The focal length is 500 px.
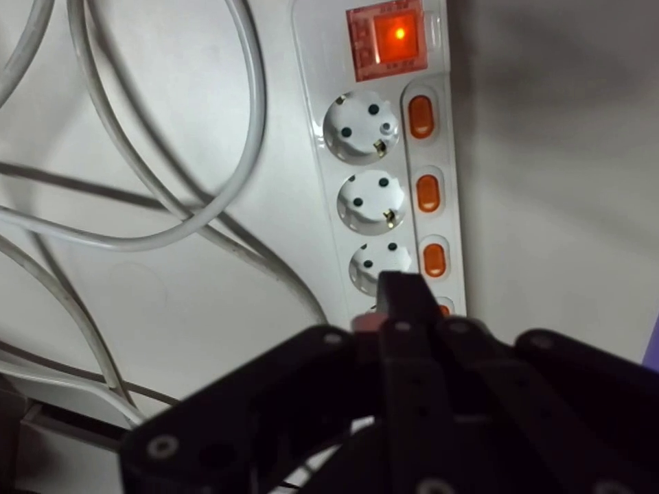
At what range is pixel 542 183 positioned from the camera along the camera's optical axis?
1.011ft

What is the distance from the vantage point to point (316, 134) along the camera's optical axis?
0.26 metres

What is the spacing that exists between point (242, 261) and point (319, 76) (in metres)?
0.14

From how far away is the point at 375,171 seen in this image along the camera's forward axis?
11.04 inches

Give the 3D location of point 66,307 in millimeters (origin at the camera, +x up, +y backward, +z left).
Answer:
(-44, -357, 190)

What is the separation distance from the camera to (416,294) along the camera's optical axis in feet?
0.49

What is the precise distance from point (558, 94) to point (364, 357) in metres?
0.23

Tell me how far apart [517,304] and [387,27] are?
0.21 m

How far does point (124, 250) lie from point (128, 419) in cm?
18.8

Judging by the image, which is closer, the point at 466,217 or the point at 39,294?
the point at 466,217

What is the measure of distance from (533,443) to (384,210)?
8.63 inches

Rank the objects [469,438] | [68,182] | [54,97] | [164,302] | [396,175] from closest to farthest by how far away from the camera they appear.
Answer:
1. [469,438]
2. [396,175]
3. [54,97]
4. [68,182]
5. [164,302]

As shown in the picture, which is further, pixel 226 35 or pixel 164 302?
pixel 164 302

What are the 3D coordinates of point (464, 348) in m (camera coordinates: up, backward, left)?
(-0.024, -0.119, -0.032)

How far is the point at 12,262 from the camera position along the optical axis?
0.35m

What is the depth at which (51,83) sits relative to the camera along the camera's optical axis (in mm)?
293

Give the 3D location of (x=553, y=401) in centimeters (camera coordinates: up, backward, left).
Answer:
(-2.8, -9.4, -4.1)

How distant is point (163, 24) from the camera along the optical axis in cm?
27.5

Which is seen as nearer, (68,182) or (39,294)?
(68,182)

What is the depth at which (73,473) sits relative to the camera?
0.45 metres

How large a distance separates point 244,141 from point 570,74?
18.6 cm

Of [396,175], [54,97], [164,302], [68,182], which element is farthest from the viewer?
[164,302]

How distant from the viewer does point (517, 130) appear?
0.966 feet
